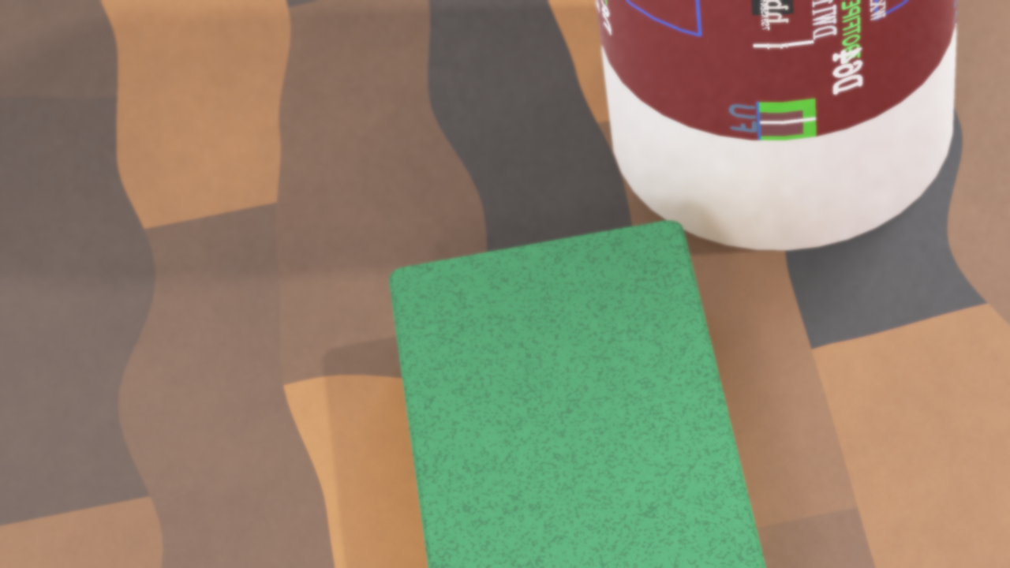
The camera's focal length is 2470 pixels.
the point at column 26, row 50 farther than the point at column 235, row 464 by (meters) = 0.100
distance from camera to the point at column 961, row 23 (meters) = 0.655
Euclidean the point at column 622, row 236–the point at column 68, row 379 (meters) = 0.144
the point at column 622, row 236 observed depth (meters) = 0.582
the point at column 908, row 520 distance from lens (meters) = 0.558
the point at column 684, row 192 depth estimate (meters) = 0.609
the point at column 68, row 379 z distance from camera (meters) = 0.612
direct distance the point at column 684, row 192–the point at column 908, row 520 (meters) = 0.103
